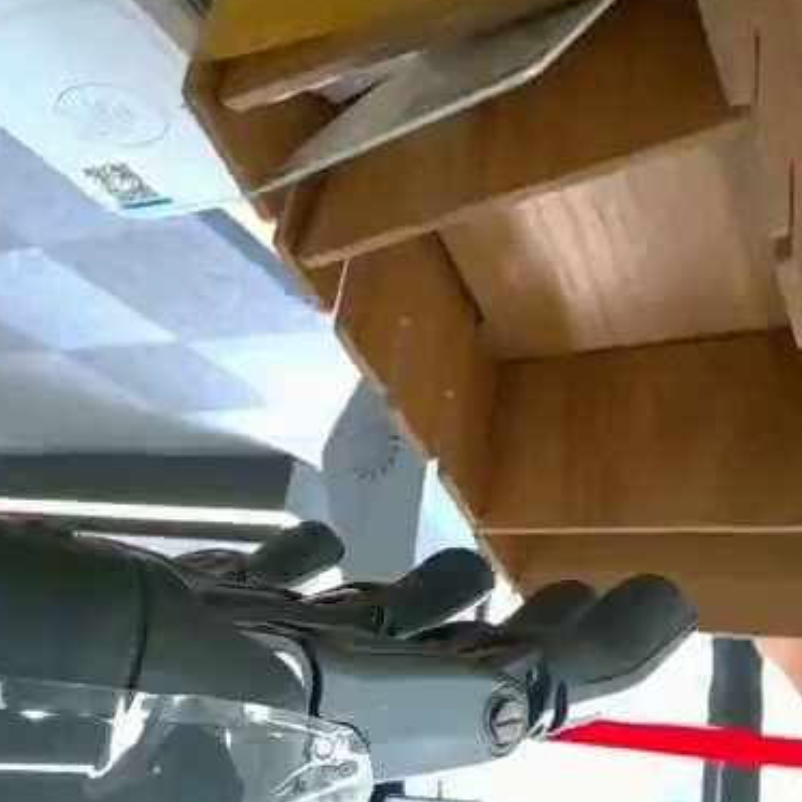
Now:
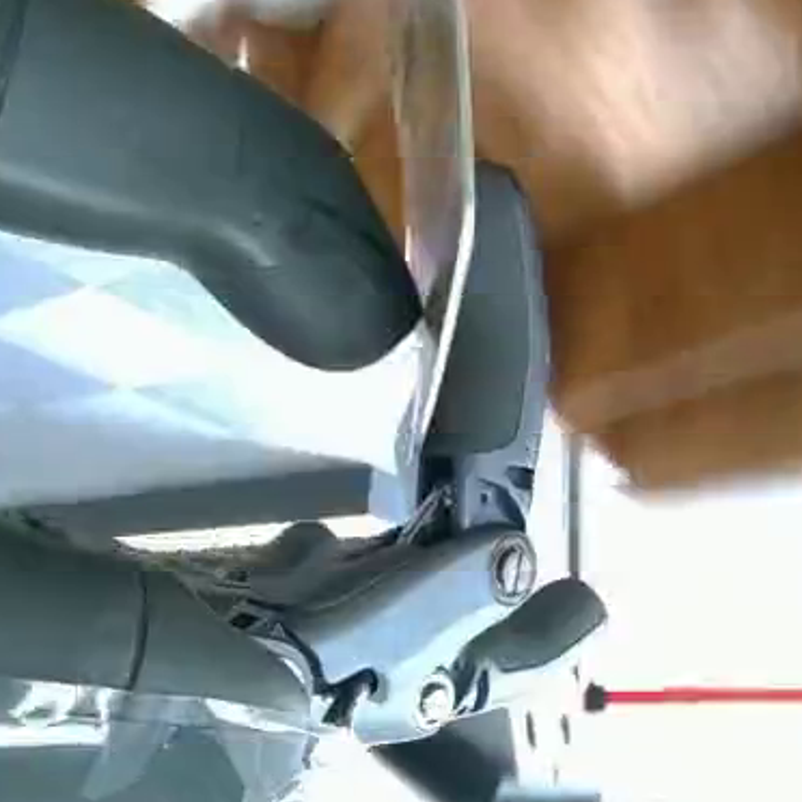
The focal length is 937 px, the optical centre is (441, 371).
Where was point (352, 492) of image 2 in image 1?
[274, 484]
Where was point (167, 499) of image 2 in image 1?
[89, 466]
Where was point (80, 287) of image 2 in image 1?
[28, 247]
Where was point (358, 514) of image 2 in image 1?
[281, 508]
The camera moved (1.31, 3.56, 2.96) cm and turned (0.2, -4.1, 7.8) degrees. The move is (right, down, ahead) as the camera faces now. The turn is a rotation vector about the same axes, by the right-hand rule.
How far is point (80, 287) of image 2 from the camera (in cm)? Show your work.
Same point in image 1: (28, 247)
Lens distortion: small
Without the rotation = (28, 247) rotated by (-0.2, 4.1, -7.8) degrees = (93, 305)
Disparity in y = 305 − 287 = 18 px
Pixels from centre = 305 − 371 = -66 px
Depth = (focal length × move down − pixels from centre × move ahead) / disparity = (937 × 3.56 − (-66) × 2.96) / 18 = (3335.72 − (-195.36)) / 18 = 3531.08 / 18 = 196.2 cm
